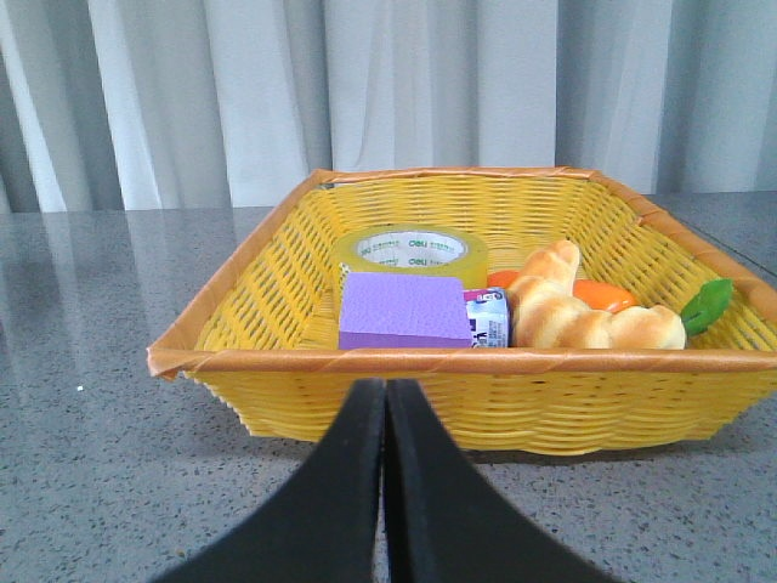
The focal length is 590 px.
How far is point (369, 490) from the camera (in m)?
0.076
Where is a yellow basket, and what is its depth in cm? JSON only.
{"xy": [255, 337], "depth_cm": 32.2}
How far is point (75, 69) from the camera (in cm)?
68.9
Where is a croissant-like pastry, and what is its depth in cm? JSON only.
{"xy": [551, 318], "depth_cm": 30.5}
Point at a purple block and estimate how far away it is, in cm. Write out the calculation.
Pixel: (390, 310)
Opposite edges: (340, 310), (465, 310)
Apparent size = 465 - 340 = 125 px
True size ≈ 5.9 cm
Distance = focal length · true size / apparent size = 590 · 5.9 / 125 = 27.8 cm
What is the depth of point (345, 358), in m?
0.233
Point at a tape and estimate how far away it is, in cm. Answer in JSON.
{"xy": [419, 249], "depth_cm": 45.5}
